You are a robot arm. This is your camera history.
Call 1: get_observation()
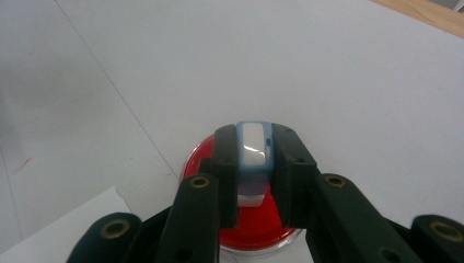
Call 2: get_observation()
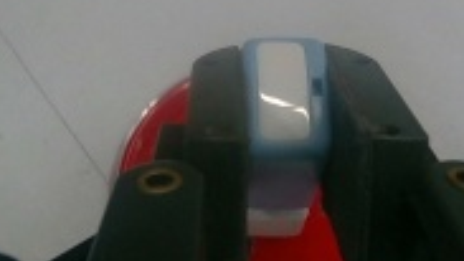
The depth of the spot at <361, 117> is 7.8 cm.
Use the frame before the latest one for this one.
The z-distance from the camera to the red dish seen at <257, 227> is 12.7 cm.
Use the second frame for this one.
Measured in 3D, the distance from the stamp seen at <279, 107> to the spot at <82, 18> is 12.6 cm.
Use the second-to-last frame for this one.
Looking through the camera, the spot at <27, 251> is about 13.4 cm away.
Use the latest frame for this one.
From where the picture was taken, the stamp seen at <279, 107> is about 9.1 cm away.
